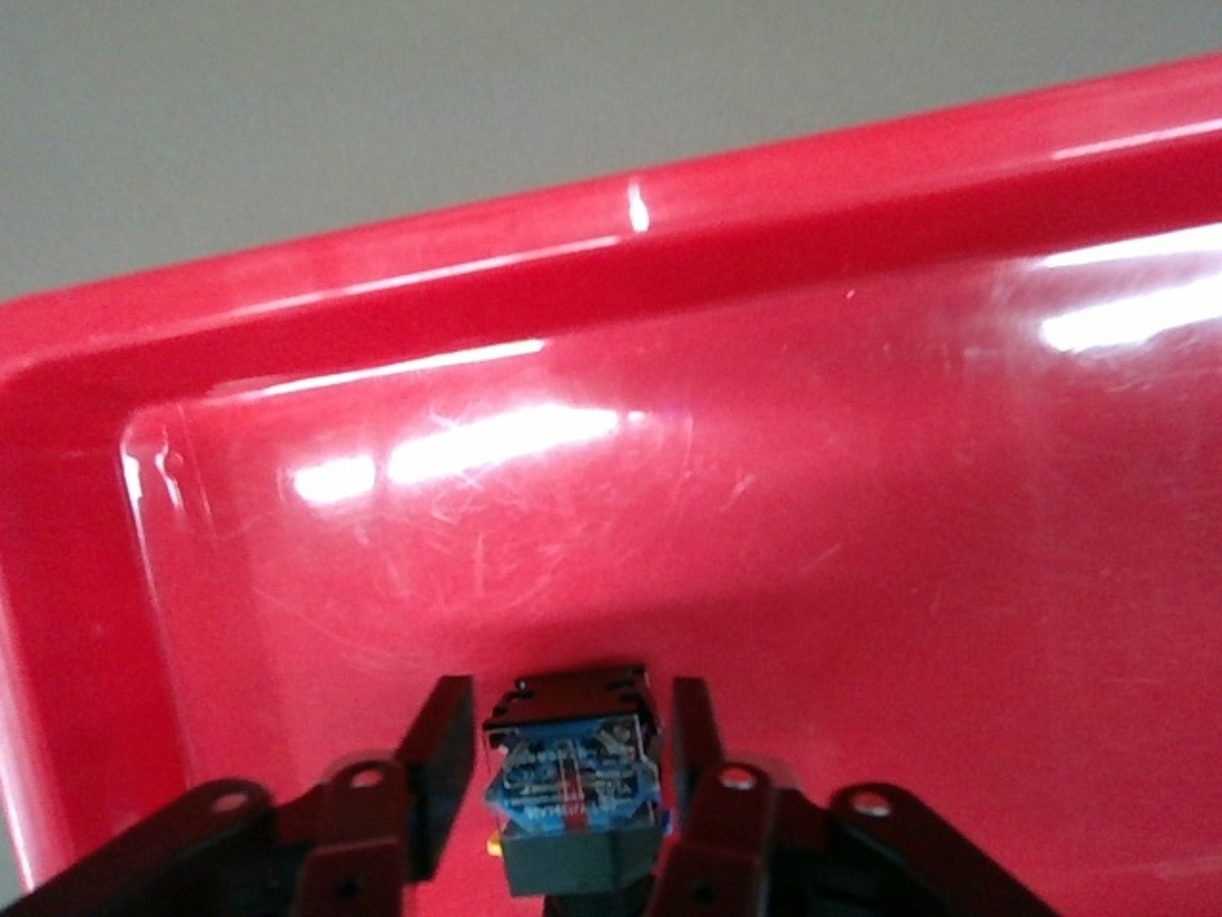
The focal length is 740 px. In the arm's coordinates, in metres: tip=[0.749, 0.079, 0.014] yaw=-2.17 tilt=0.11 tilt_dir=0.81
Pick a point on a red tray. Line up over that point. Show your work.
Red tray: at (764, 480)
Going straight down, the gripper lands at: (570, 746)
Error right in the picture ≈ 0.044 m
Error up in the picture ≈ 0.058 m
Picture right, in the arm's axes = (cos(yaw), sin(yaw)) = (cos(-2.17), sin(-2.17)) = (-0.564, -0.826)
Picture up, in the arm's axes = (-sin(yaw), cos(yaw)) = (0.826, -0.564)
Move = error right · picture right + error up · picture up = 0.044 · (-0.564, -0.826) + 0.058 · (0.826, -0.564) = (0.023, -0.069) m
New position = tip + move = (0.749, 0.079) + (0.023, -0.069) = (0.772, 0.010) m
Length of the move = √(0.023² + (-0.069)²) = 0.073 m
Lined up to begin with (within 0.02 m)? 0.073 ≥ 0.02, so no
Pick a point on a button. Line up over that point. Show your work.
Button: at (575, 774)
Going straight down, the gripper lands at: (570, 746)
Error right in the picture ≈ 0.003 m
Error up in the picture ≈ 0.001 m
Picture right, in the arm's axes = (cos(yaw), sin(yaw)) = (cos(-2.17), sin(-2.17)) = (-0.564, -0.826)
Picture up, in the arm's axes = (-sin(yaw), cos(yaw)) = (0.826, -0.564)
Move = error right · picture right + error up · picture up = 0.003 · (-0.564, -0.826) + 0.001 · (0.826, -0.564) = (-0.001, -0.003) m
New position = tip + move = (0.749, 0.079) + (-0.001, -0.003) = (0.748, 0.076) m
Length of the move = √((-0.001)² + (-0.003)²) = 0.003 m
Lined up to begin with (within 0.02 m)? 0.003 < 0.02, so yes
